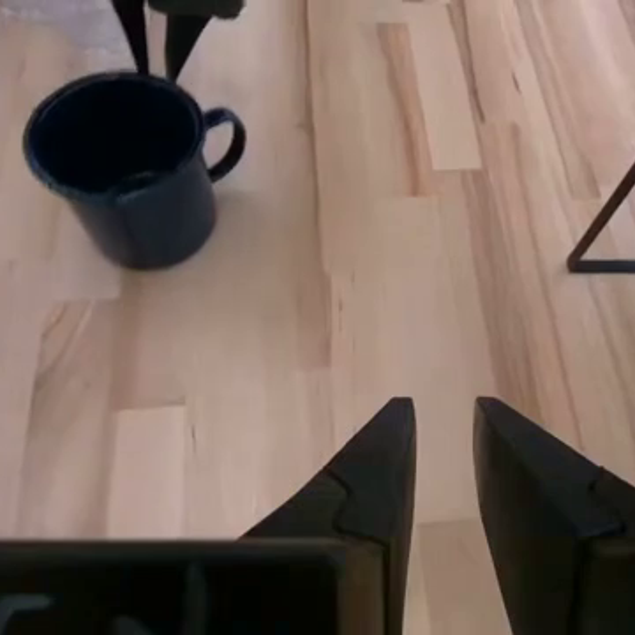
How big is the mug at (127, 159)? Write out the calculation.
Real span ≈ 10.7 cm
Opposite edges: (91, 235), (166, 81)
Span in the image = √((166 − 91)² + (235 − 81)²) = 171 px
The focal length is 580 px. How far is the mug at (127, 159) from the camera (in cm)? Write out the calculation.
Depth = focal length × real span ÷ span in the image = 580 × 10.7 ÷ 171 = 36.3 cm
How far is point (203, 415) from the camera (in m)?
0.360
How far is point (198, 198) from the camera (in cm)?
36.9
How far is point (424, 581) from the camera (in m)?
0.333
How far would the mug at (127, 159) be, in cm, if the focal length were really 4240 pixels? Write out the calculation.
Depth = focal length × real span ÷ span in the image = 4240 × 10.7 ÷ 171 = 265.3 cm
